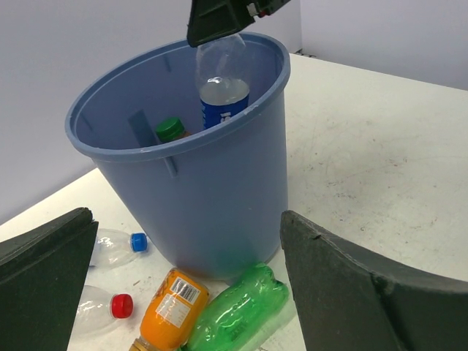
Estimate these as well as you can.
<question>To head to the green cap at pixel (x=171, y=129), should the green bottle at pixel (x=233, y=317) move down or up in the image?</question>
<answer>up</answer>
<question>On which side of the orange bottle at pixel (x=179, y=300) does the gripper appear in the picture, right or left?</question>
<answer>right</answer>
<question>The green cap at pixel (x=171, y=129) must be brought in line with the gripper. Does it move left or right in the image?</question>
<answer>right</answer>
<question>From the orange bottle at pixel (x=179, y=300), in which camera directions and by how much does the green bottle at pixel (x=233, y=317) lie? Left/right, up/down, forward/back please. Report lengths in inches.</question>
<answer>2.5 inches right / 0.6 inches down / 0.7 inches back</answer>
